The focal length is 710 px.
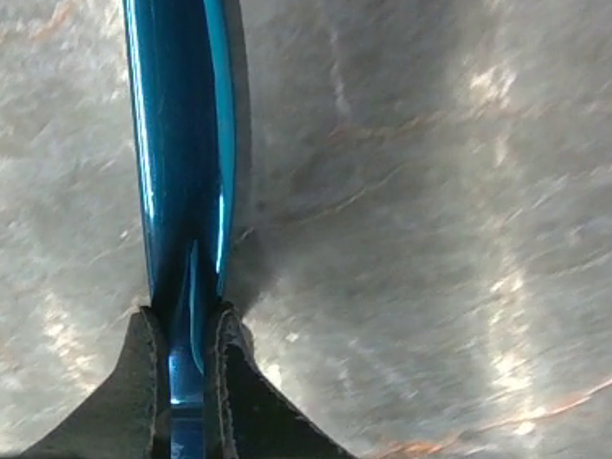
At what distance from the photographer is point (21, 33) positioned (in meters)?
0.116

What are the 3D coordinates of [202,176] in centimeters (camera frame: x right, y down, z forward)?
(-1.9, -1.0, 12.7)

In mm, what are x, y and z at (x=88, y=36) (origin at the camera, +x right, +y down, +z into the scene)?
(-37, -33, 116)

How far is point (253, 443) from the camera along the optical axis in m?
0.079

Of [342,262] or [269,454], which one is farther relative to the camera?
[342,262]

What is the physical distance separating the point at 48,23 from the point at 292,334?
8.1 cm

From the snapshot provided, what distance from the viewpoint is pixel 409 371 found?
15.7cm

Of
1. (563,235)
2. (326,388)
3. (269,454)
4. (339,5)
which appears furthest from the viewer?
(326,388)

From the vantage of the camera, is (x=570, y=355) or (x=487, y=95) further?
(x=570, y=355)

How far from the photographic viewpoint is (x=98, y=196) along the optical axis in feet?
0.447

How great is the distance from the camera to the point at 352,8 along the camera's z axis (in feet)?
0.361

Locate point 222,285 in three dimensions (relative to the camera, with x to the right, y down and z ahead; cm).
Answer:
(-1.7, 1.1, 14.0)

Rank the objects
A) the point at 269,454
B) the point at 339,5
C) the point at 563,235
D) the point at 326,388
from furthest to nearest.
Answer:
the point at 326,388, the point at 563,235, the point at 339,5, the point at 269,454

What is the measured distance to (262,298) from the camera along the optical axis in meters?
0.148

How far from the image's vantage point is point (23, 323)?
0.162m

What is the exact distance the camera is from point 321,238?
137mm

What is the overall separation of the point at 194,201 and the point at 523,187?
5.7cm

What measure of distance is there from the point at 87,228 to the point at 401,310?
2.62 inches

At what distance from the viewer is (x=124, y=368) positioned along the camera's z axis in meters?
0.105

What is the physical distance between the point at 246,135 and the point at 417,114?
0.095 ft

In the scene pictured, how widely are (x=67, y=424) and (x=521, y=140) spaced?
8.4 centimetres

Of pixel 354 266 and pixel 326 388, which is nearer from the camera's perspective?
pixel 354 266
